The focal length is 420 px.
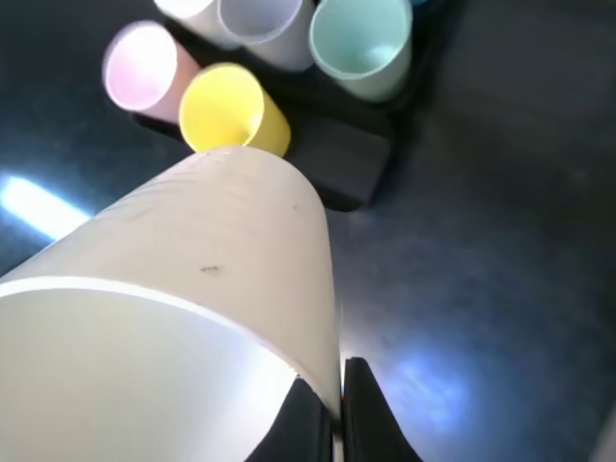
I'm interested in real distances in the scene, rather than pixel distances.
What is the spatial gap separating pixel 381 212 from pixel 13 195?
449mm

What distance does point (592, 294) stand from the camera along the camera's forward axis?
0.309m

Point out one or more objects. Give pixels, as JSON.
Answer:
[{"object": "white cup", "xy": [163, 320]}]

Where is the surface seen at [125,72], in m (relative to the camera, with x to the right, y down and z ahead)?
(-0.160, -0.139, 0.382)

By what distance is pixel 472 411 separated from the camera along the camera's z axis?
1.092 feet

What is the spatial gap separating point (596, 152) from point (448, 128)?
117mm

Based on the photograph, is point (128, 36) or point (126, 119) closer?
point (128, 36)

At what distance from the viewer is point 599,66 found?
318mm

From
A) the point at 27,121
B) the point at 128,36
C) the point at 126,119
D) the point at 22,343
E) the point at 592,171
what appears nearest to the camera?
the point at 22,343

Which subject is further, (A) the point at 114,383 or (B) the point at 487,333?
(B) the point at 487,333

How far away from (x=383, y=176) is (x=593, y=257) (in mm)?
182

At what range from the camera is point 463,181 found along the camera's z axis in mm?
350

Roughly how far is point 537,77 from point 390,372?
0.909ft

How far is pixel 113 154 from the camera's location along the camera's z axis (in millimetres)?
485

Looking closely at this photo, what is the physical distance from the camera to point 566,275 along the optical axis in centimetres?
31.7

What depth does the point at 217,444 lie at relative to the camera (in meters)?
0.108

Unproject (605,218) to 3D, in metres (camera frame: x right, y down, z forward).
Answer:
(0.233, -0.010, 0.311)

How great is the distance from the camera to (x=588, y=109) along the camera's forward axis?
0.319 meters
